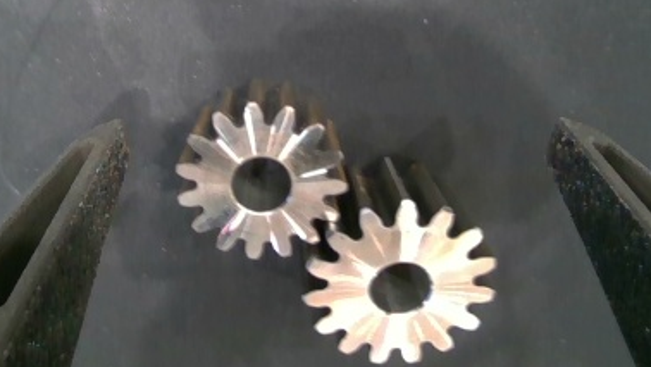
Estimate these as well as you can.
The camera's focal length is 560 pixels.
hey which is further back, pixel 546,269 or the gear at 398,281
pixel 546,269
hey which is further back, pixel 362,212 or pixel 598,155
pixel 362,212
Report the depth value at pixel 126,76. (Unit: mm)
148
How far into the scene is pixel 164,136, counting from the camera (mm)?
156
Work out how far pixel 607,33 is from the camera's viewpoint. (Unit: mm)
154
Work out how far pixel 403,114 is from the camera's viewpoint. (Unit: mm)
159
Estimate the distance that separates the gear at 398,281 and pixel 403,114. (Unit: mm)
46
